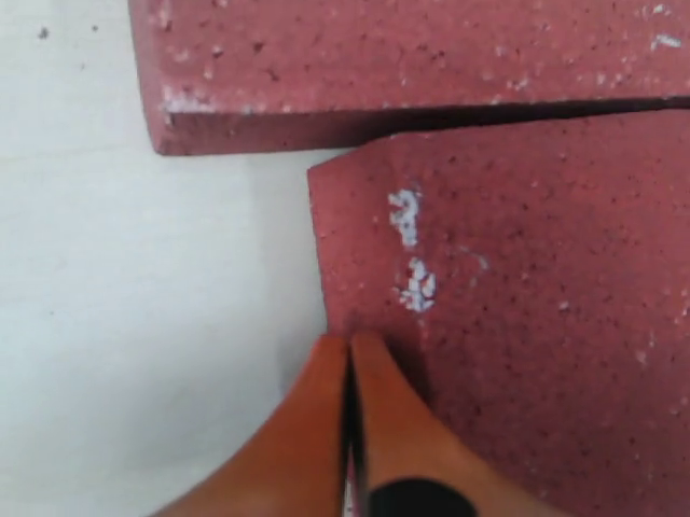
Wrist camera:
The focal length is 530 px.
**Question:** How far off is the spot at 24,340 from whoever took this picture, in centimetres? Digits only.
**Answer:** 12.6

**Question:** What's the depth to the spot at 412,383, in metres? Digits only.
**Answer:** 0.112

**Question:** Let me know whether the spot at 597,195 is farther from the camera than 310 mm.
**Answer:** no

